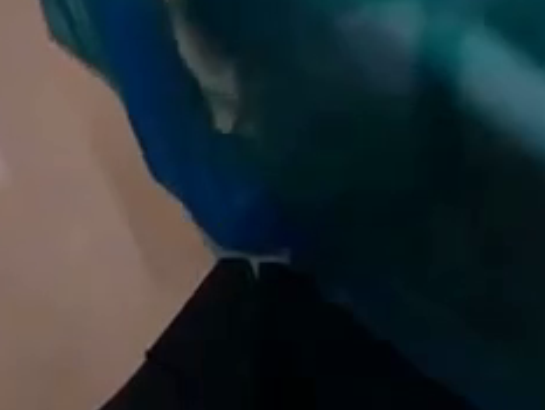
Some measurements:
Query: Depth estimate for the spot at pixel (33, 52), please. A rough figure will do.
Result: 37 centimetres
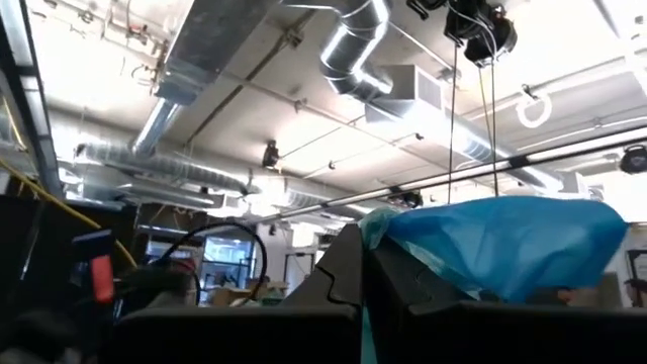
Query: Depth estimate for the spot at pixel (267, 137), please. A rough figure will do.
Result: 405 centimetres
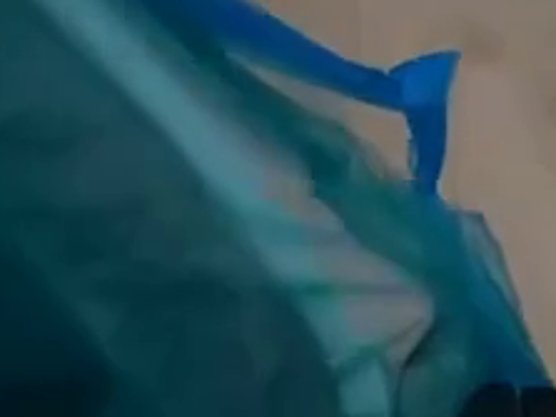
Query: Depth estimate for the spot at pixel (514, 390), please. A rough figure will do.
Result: 9 centimetres
